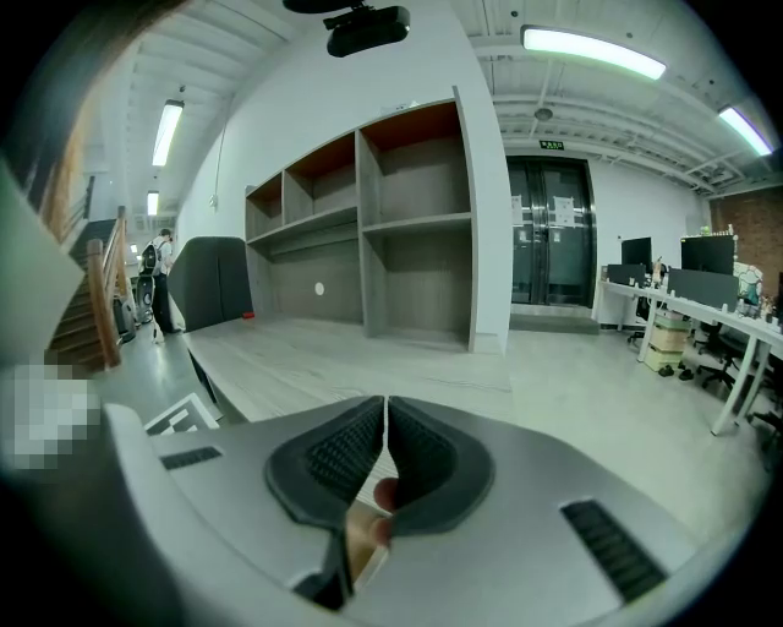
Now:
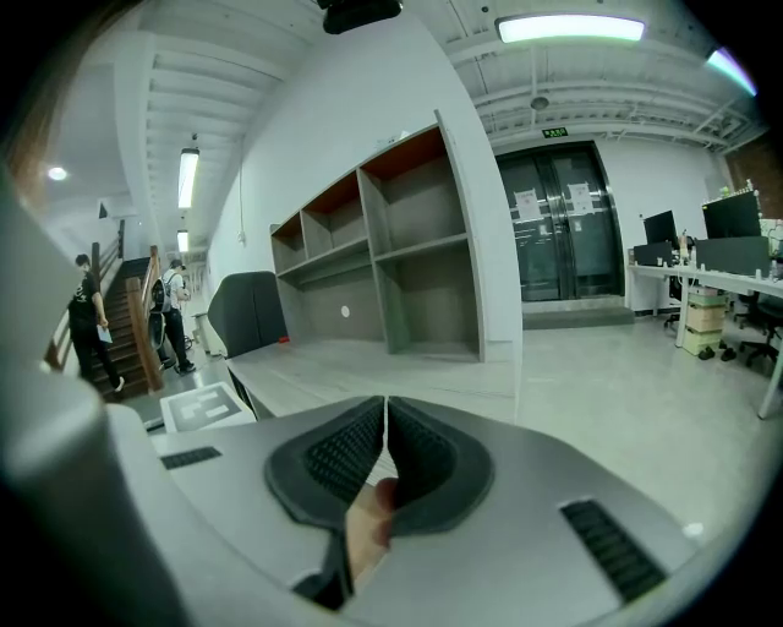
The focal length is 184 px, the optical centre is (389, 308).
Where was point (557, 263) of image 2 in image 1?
[531, 269]
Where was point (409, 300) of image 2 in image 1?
[393, 281]
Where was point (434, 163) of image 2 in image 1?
[441, 141]
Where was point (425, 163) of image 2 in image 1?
[430, 139]
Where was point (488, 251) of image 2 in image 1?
[485, 239]
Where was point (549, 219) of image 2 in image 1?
[530, 227]
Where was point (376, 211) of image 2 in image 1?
[370, 179]
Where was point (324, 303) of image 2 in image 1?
[297, 277]
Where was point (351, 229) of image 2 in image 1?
[337, 198]
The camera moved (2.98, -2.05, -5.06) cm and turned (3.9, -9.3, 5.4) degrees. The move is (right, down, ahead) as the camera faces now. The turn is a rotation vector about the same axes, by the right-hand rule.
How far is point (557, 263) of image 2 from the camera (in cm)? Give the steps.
Match in image 1: (531, 269)
Lens distortion: too large to triangulate
Depth ≈ 212.2 cm
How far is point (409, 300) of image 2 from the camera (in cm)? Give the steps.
Match in image 1: (393, 281)
Lens distortion: small
Corrected for the turn = (393, 281) rotated by (-3.9, 9.3, -5.4) degrees = (421, 292)
Disparity in x = 421 - 409 = 12 px
Pixels from centre = 421 - 389 = 32 px
Depth = (focal length · move right - pixels from centre · move ahead) / disparity = (184 · 2.98 - 32 · (-5.06)) / 12 = (548.32 - (-161.92)) / 12 = 710.24 / 12 = 59.2 cm
